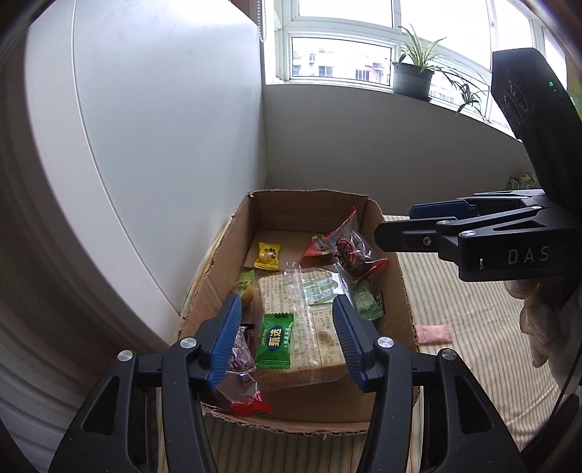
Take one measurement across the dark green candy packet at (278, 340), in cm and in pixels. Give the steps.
Real span ~ 2.1 cm
Opposite edges: (260, 339), (289, 341)
Span in pixels = sqrt((289 - 260)**2 + (341 - 339)**2) = 29 px
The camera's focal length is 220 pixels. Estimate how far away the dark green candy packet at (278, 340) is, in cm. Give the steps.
Distance = focal length * real span / span in pixels = 220 * 2.1 / 29 = 15.9 cm
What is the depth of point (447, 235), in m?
0.09
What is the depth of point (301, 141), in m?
0.67
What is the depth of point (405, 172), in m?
0.70
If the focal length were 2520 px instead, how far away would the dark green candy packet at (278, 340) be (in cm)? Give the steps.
Distance = focal length * real span / span in pixels = 2520 * 2.1 / 29 = 182.5 cm
